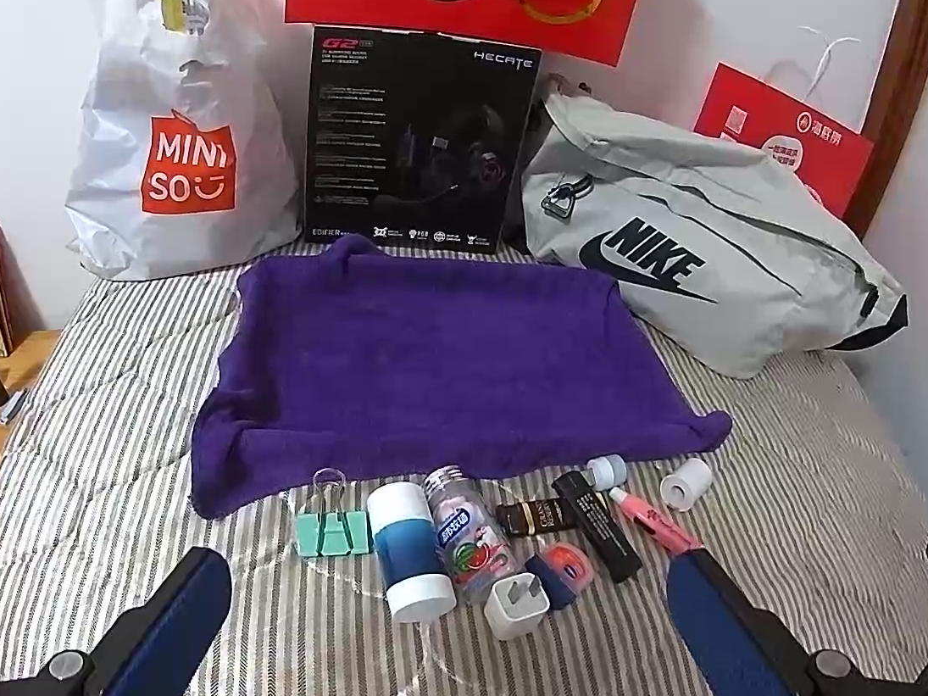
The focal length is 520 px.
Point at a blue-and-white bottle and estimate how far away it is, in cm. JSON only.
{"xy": [409, 551], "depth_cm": 27.2}
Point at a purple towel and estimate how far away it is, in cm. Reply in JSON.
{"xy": [432, 358], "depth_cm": 41.9}
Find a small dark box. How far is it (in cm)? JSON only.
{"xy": [537, 516], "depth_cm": 32.3}
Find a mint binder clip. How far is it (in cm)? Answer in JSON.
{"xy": [333, 532], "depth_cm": 29.8}
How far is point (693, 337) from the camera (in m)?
0.469
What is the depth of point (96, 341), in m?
0.385
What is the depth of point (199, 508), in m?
0.280
